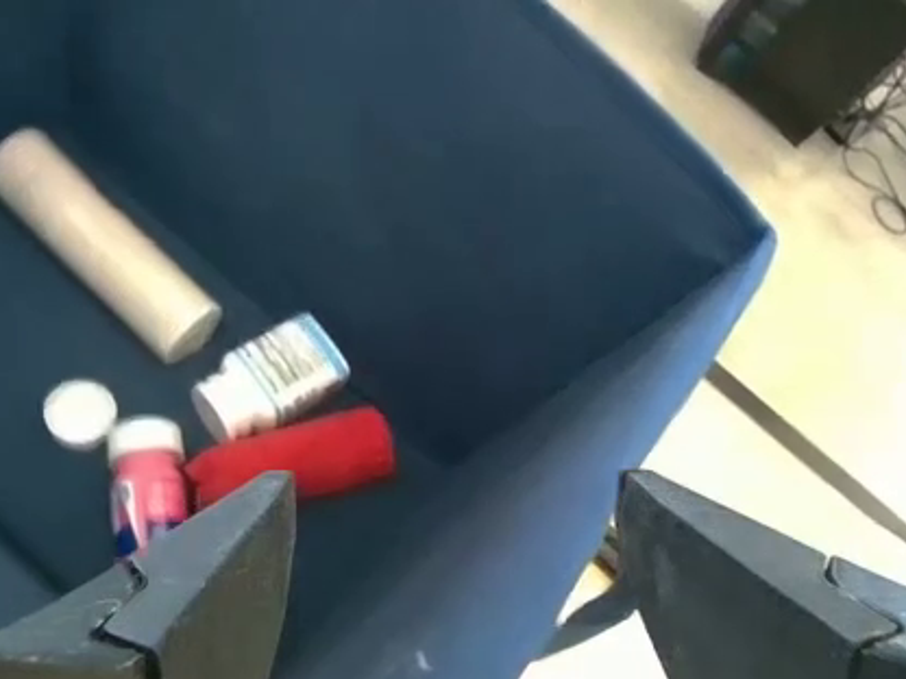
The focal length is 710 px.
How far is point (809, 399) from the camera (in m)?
1.840
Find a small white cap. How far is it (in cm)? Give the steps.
Pixel: (79, 410)
Edge pixels: (54, 387), (105, 438)
Size in pixels = √((105 - 54)² + (438 - 387)²) = 72 px
True size ≈ 4.0 cm
Depth = focal length × true size / size in pixels = 710 × 4.0 / 72 = 39.4 cm
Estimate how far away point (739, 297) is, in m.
0.220
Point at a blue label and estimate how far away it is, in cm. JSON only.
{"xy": [266, 375], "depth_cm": 40.5}
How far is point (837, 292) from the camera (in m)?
2.066
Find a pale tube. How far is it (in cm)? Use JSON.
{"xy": [103, 275], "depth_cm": 40.3}
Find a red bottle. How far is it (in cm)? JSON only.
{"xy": [295, 455], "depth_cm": 38.8}
